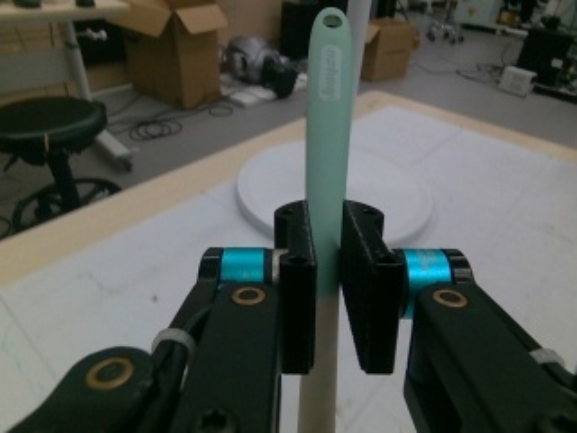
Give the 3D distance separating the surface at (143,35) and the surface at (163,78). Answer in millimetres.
242 mm
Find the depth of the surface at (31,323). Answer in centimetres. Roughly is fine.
27 cm
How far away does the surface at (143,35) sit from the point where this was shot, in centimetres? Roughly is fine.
213 cm
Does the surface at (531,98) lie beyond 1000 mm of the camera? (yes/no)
Yes
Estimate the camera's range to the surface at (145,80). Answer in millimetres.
2320 mm
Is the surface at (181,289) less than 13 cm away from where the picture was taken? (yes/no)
No
